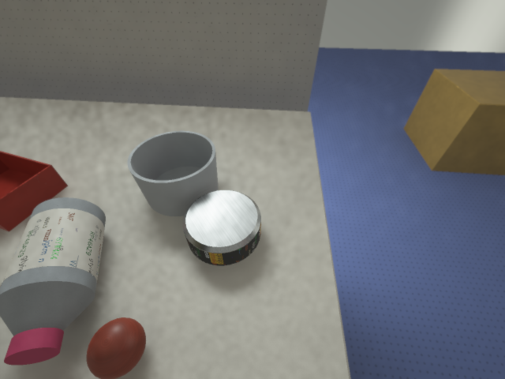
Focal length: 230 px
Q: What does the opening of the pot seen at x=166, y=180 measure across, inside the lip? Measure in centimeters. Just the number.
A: 9.7
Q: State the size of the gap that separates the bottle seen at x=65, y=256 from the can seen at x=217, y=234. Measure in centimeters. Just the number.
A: 8.2
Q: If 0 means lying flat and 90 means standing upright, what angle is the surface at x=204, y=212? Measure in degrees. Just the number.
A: 0
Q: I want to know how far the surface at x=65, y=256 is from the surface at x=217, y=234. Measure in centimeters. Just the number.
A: 12.8
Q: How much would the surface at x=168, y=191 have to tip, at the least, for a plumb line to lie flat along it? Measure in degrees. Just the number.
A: 3
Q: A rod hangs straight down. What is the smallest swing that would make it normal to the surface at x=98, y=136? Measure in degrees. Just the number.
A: 0
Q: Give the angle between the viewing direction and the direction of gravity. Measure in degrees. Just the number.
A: 45
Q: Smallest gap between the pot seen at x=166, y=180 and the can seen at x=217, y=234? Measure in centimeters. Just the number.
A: 0.6
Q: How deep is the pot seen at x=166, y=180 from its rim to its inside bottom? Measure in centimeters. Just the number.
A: 5.8
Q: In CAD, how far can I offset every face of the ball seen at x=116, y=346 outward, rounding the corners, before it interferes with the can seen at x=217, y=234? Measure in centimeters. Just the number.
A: 7.4
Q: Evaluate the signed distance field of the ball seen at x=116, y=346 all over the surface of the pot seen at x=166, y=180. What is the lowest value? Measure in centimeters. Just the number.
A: 12.2
